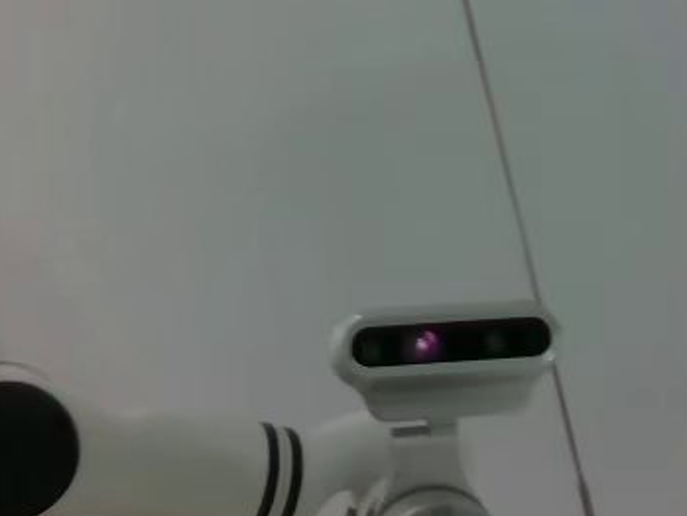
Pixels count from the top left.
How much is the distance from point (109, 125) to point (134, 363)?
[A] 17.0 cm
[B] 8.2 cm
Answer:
[A] 17.0 cm
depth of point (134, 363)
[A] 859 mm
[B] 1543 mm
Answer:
[A] 859 mm
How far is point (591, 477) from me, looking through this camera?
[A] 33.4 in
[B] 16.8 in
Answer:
[A] 33.4 in
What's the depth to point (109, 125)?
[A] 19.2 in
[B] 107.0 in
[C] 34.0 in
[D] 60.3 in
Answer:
[C] 34.0 in
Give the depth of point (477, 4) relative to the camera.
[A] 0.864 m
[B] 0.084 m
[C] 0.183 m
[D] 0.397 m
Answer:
[A] 0.864 m
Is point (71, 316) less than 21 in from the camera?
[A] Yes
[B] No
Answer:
[B] No
